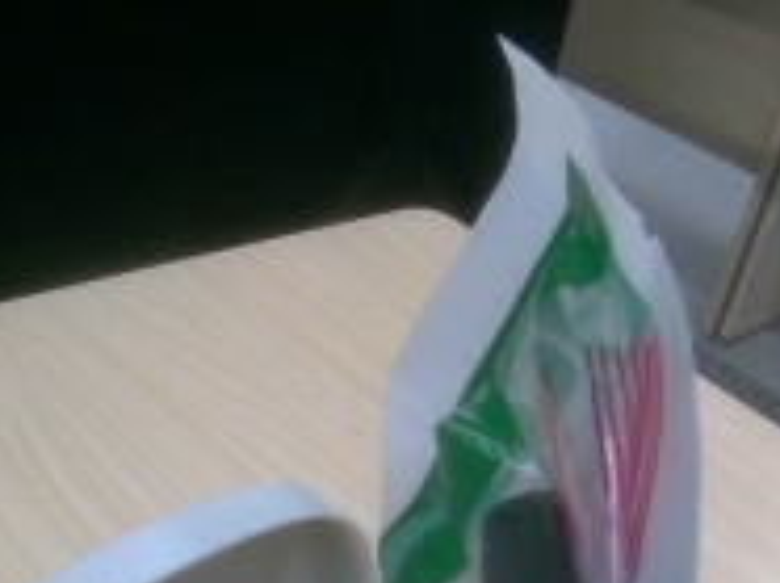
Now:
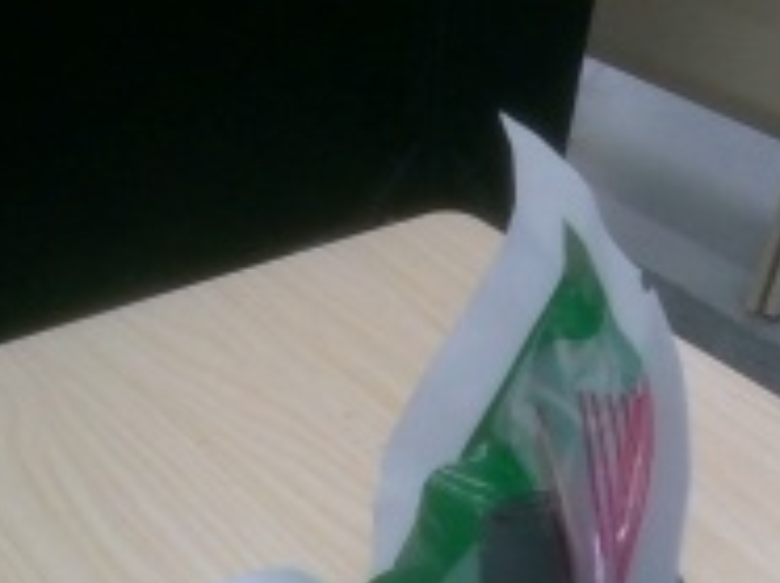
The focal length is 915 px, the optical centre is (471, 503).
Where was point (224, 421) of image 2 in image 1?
[196, 395]
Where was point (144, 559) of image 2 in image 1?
[113, 523]
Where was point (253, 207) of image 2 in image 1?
[224, 199]
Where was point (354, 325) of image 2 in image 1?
[328, 309]
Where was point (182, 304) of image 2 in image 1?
[156, 280]
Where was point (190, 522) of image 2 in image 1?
[161, 489]
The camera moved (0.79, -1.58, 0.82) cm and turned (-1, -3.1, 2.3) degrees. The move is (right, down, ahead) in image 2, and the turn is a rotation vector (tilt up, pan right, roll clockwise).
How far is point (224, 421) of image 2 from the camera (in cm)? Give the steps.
In image 1: (196, 395)
Lens distortion: small
Without the rotation = (196, 395) rotated by (1, 3.1, -2.3) degrees = (244, 390)
Disparity in y = 390 - 421 = -31 px
Pixels from centre = 390 - 503 = -113 px
Depth = (focal length * move down - pixels from centre * move ahead) / disparity = (915 * (-1.58) - (-113) * 0.82) / (-31) = (-1445.7 - (-92.66)) / (-31) = -1353.04 / (-31) = 43.6 cm
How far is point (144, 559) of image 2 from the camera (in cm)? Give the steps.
In image 1: (113, 523)
Lens distortion: small
Without the rotation = (113, 523) rotated by (1, 3.1, -2.3) degrees = (170, 520)
Disparity in y = 520 - 559 = -39 px
Pixels from centre = 520 - 503 = 17 px
Depth = (focal length * move down - pixels from centre * move ahead) / disparity = (915 * (-1.58) - 17 * 0.82) / (-39) = (-1445.7 - 13.94) / (-39) = -1459.64 / (-39) = 37.4 cm
